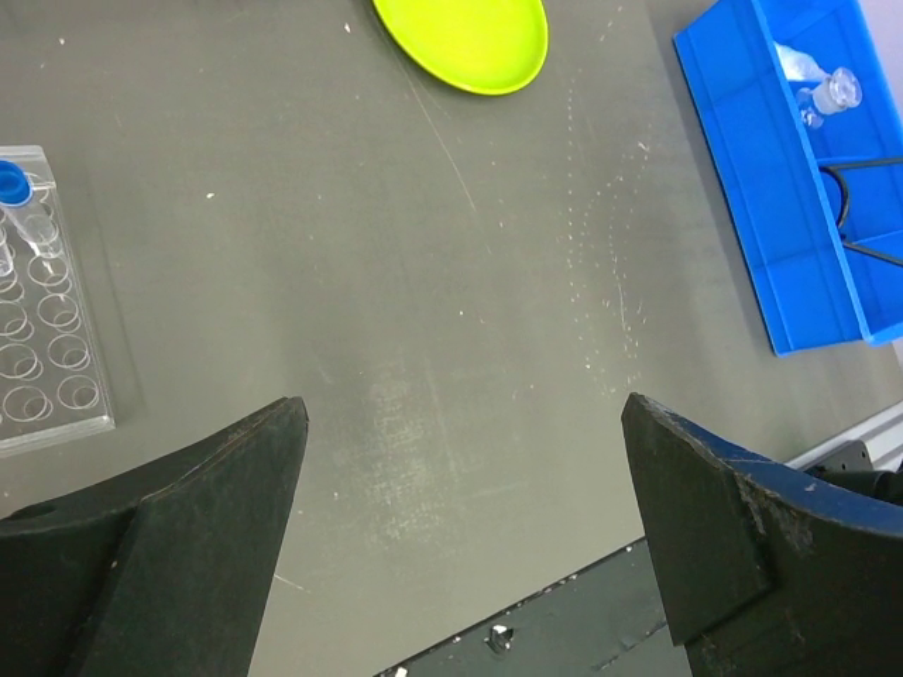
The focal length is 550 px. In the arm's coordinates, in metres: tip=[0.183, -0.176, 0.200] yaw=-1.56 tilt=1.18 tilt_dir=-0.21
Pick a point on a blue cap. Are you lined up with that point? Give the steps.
Blue cap: pixel (14, 182)
Going straight down, the gripper lands at: (307, 447)
Offset right in the picture ~ -0.132 m
Offset up in the picture ~ 0.086 m
Picture right, in the arm's axes = (cos(yaw), sin(yaw)) = (cos(-1.56), sin(-1.56)) = (0.011, -1.000)
Picture up, in the arm's axes = (-sin(yaw), cos(yaw)) = (1.000, 0.011)
Move = offset right * picture right + offset up * picture up = -0.132 * (0.011, -1.000) + 0.086 * (1.000, 0.011) = (0.085, 0.133) m
New position = tip + move = (0.183, -0.176) + (0.085, 0.133) = (0.268, -0.043) m
Length of the move = sqrt(0.085**2 + 0.133**2) = 0.158 m
Lined up (within 0.02 m)? 0.158 >= 0.02, so no
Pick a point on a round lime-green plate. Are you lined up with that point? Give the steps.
Round lime-green plate: pixel (481, 45)
Going straight down, the gripper lands at: (307, 447)
Offset right in the picture ~ 0.105 m
Offset up in the picture ~ 0.306 m
Picture right, in the arm's axes = (cos(yaw), sin(yaw)) = (cos(-1.56), sin(-1.56)) = (0.011, -1.000)
Picture up, in the arm's axes = (-sin(yaw), cos(yaw)) = (1.000, 0.011)
Move = offset right * picture right + offset up * picture up = 0.105 * (0.011, -1.000) + 0.306 * (1.000, 0.011) = (0.307, -0.102) m
New position = tip + move = (0.183, -0.176) + (0.307, -0.102) = (0.490, -0.278) m
Length of the move = sqrt(0.307**2 + (-0.102)**2) = 0.324 m
Lined up (within 0.02 m)? 0.324 >= 0.02, so no
